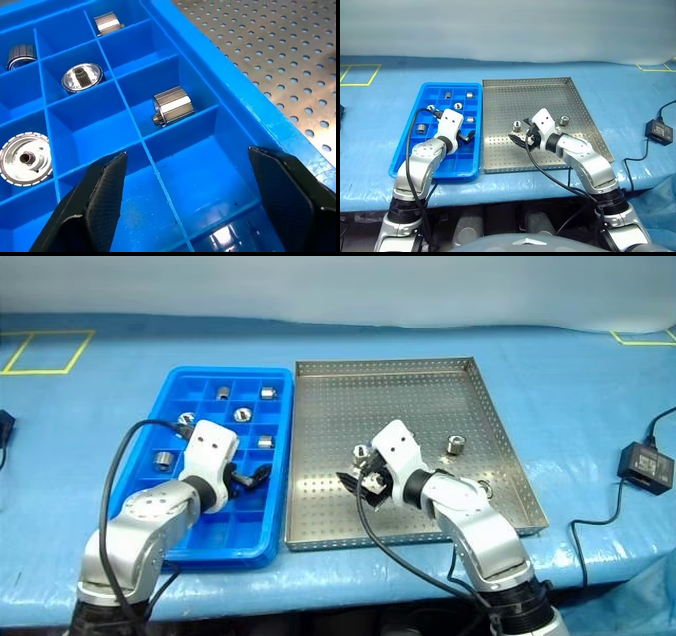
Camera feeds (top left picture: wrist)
depth difference (the metal rollers near x=173, y=105 farther than point x=103, y=199)	7.7 centimetres
depth difference (point x=302, y=120 farther than point x=77, y=188)	10.2 centimetres
depth difference (point x=210, y=135 farther than point x=275, y=208)	8.2 centimetres
depth difference (point x=45, y=87 farther than point x=151, y=213)	2.3 centimetres
